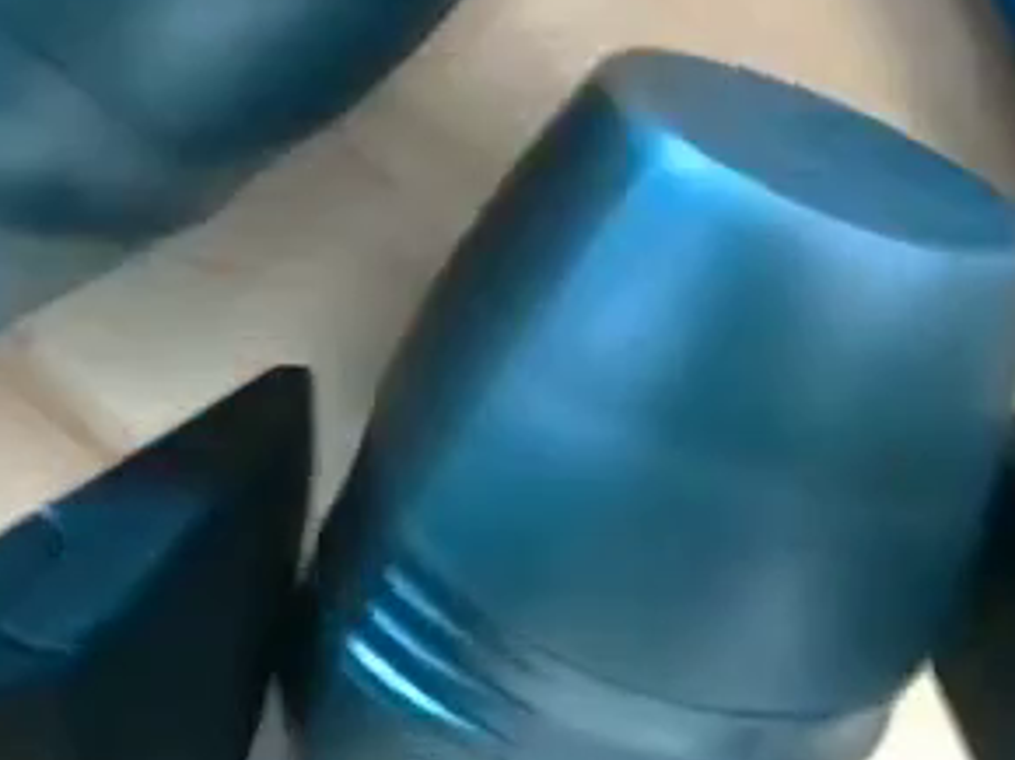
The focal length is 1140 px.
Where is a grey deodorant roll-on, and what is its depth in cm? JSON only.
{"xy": [649, 541], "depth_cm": 6.8}
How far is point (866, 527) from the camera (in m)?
0.069
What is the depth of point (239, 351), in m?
0.109
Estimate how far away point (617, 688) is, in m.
0.069
